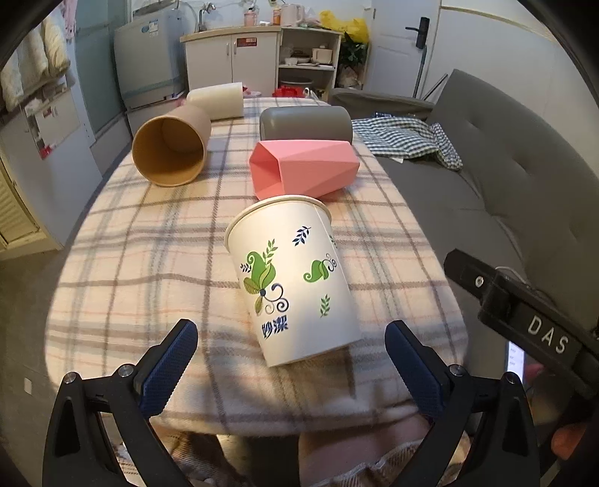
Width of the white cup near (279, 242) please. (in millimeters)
54 mm
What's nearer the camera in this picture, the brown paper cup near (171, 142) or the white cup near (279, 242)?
the white cup
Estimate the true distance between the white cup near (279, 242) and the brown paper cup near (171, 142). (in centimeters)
26.5 cm
